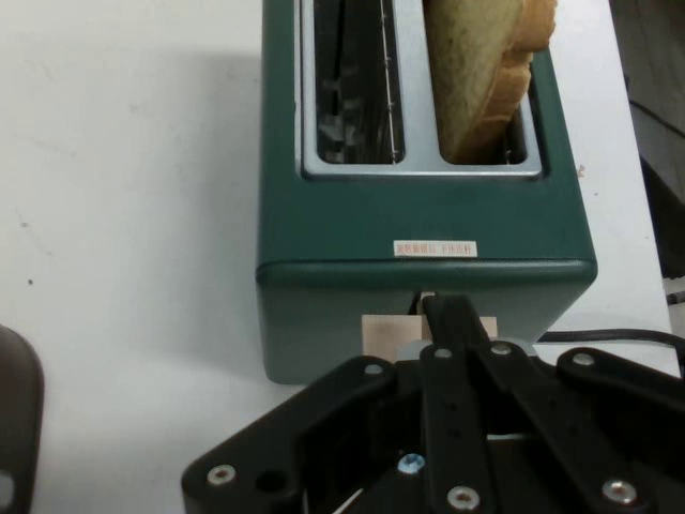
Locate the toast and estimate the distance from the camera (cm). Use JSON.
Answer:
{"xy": [482, 75], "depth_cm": 26.2}

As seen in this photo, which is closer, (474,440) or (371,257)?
(474,440)

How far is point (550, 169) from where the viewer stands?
25.1 cm

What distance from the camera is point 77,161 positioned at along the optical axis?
419 millimetres

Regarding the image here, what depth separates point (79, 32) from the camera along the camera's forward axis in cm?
46.6

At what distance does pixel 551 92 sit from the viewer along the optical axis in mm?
270

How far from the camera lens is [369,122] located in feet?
1.16

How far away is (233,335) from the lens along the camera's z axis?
1.226 ft

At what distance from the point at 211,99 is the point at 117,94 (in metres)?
0.06

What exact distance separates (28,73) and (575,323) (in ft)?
1.30

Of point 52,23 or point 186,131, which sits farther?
point 52,23

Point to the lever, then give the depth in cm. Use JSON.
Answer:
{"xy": [384, 333], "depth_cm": 21.6}

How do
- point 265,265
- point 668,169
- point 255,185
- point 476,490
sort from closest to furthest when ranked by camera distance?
1. point 476,490
2. point 265,265
3. point 255,185
4. point 668,169

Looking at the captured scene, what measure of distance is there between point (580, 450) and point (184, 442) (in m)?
0.28

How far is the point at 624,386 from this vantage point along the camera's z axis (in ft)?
0.44

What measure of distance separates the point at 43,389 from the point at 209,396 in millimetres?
89

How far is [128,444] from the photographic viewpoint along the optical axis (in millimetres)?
344

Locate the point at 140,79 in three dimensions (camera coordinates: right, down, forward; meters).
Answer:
(-0.140, -0.122, 0.451)

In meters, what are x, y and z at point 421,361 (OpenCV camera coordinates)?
(0.017, 0.023, 0.143)
